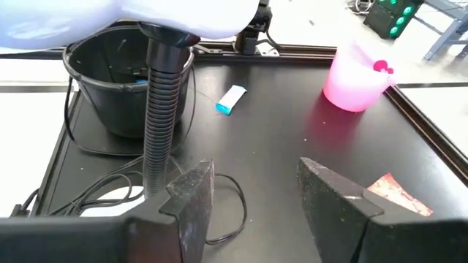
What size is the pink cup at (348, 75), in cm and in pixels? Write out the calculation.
True span ≈ 12.9 cm
Edges: (333, 59), (373, 102)
Apparent span = √((373 - 333)² + (102 - 59)²) = 59 px
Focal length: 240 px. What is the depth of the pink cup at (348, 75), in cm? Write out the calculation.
Depth = focal length · true span / apparent span = 240 · 12.9 / 59 = 52.5 cm
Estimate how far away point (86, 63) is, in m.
0.362
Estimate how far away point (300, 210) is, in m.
0.362
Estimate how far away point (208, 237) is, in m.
0.316
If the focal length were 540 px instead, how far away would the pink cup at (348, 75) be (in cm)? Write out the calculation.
Depth = focal length · true span / apparent span = 540 · 12.9 / 59 = 118.1 cm
